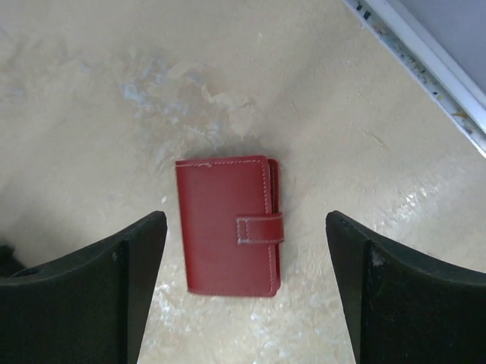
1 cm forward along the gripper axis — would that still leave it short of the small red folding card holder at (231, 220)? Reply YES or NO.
YES

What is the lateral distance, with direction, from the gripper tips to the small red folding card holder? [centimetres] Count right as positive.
-1.0

